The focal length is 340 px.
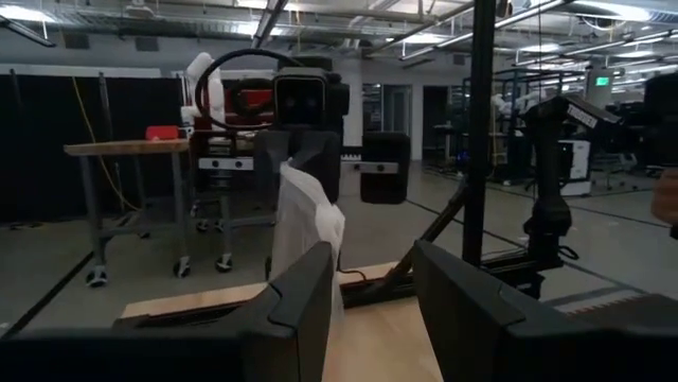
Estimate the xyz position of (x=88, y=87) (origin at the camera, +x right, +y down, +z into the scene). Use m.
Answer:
(-2.677, -1.127, 3.589)

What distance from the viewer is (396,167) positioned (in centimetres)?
29.9

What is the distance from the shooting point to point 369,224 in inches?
140.96

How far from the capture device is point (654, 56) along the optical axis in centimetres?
501.6

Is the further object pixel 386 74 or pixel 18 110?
pixel 386 74

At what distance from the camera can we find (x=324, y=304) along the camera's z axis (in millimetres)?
91

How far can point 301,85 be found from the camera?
300mm

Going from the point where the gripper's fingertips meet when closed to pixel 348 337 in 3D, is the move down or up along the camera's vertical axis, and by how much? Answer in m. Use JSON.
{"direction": "down", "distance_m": 0.232}

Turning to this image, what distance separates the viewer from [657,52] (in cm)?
503.7

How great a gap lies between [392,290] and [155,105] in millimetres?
3961

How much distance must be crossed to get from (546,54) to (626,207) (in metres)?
2.570

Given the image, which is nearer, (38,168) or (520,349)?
(520,349)

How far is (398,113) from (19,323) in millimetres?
5030

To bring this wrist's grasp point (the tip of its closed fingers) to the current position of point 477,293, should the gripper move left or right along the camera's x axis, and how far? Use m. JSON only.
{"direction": "right", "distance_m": 0.018}

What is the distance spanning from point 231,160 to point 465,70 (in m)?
6.141

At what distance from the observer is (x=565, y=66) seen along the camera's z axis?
204.62 inches

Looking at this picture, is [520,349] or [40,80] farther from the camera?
[40,80]

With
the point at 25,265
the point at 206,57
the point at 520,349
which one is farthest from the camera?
the point at 25,265

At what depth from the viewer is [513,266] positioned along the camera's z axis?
82.6cm

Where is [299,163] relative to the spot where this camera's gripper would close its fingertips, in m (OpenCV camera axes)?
(-0.039, -0.040, 0.126)

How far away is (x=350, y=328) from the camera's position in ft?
2.052

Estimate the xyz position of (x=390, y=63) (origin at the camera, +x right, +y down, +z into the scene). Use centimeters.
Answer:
(78.2, -207.5, 542.6)

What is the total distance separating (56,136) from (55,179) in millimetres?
455

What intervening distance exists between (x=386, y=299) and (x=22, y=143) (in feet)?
14.348

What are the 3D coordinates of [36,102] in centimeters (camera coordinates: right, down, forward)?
(-311.8, -93.7, 346.8)

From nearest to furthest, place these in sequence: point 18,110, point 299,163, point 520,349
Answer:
point 520,349
point 299,163
point 18,110

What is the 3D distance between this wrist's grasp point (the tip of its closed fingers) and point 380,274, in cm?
71.4
